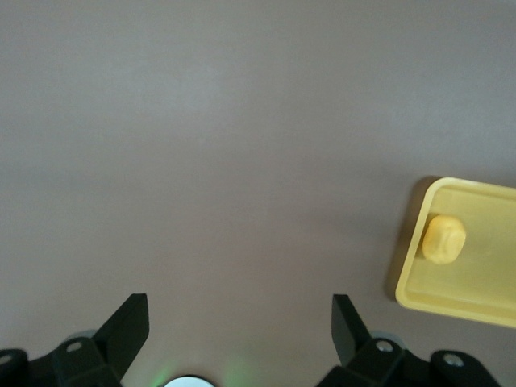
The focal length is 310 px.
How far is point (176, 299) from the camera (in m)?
0.648
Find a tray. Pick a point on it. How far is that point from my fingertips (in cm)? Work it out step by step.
Where the fingertips would meet: at (240, 315), depth: about 16.4 cm
Tray: at (476, 290), depth: about 59.7 cm
Forward = object depth - fingertip depth = 59.7 - 16.4 = 43.3 cm
Right of the fingertips: about 42.6 cm
Down from the fingertips: about 11.8 cm
Distance = sqrt(forward^2 + right^2 + down^2) = sqrt(43.3^2 + 42.6^2 + 11.8^2) = 61.9 cm
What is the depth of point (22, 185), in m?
0.621
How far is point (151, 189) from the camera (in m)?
0.602
